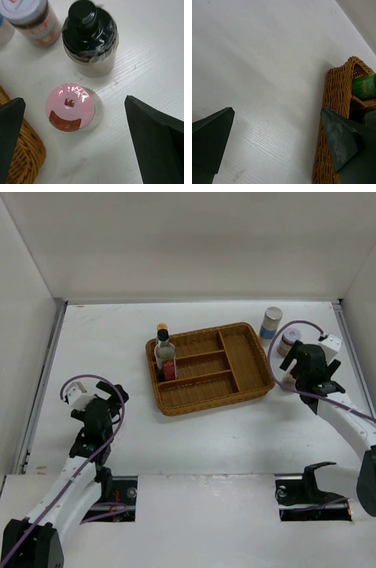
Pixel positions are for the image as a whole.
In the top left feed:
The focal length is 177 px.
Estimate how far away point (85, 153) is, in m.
0.258
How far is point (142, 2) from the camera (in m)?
0.293
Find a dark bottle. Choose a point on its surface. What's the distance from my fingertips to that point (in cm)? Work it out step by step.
Where the fingertips would meet: at (74, 101), depth ≈ 14.9 cm
Dark bottle: at (89, 36), depth ≈ 16.6 cm
Ahead = object depth − fingertip depth = 16.6 − 14.9 = 1.7 cm
Right of the fingertips ≈ 1.4 cm
Down from the fingertips ≈ -5.8 cm
Total distance = √(ahead² + right² + down²) = √(1.7² + 1.4² + (-5.8)²) = 6.2 cm
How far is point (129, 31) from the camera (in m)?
0.286
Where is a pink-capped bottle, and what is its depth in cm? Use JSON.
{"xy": [70, 106], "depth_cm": 16.0}
